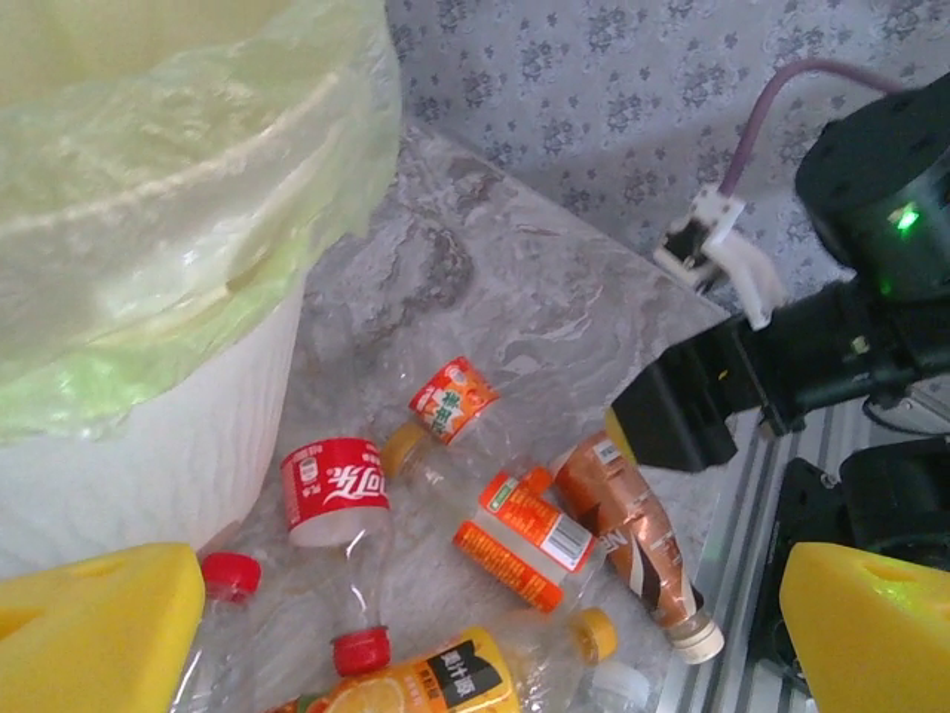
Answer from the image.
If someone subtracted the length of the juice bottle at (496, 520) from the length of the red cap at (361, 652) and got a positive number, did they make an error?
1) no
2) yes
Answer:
2) yes
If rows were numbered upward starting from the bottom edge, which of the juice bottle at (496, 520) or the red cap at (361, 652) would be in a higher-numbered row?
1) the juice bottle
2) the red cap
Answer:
1) the juice bottle
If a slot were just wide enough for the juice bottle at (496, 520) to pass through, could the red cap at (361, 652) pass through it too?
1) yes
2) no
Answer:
1) yes
